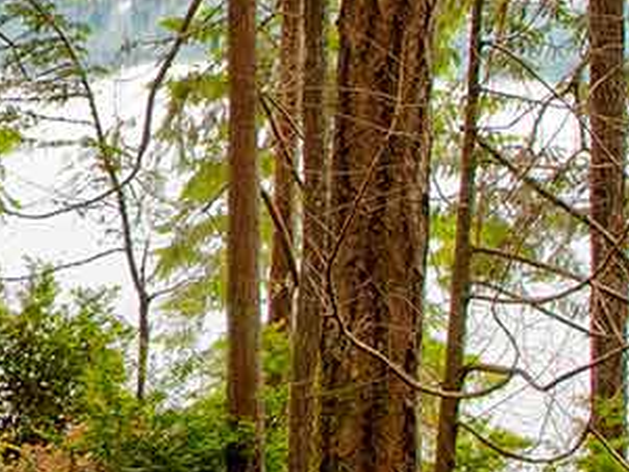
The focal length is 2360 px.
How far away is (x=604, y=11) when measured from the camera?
10952 millimetres

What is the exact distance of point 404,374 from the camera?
766 centimetres

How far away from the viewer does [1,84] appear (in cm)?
1841

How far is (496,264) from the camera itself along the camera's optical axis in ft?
47.3

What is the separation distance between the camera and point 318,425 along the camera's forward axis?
8.02 m

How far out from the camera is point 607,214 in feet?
34.3

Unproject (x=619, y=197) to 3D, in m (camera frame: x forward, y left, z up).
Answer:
(10.26, -1.21, 0.15)

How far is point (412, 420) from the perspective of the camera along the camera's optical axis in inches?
309

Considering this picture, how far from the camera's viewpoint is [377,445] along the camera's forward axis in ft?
25.8

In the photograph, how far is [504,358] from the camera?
1760 cm

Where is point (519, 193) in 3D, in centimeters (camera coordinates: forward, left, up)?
(960, -76, 16)

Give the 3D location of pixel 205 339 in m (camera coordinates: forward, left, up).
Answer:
(22.25, 1.02, -0.96)
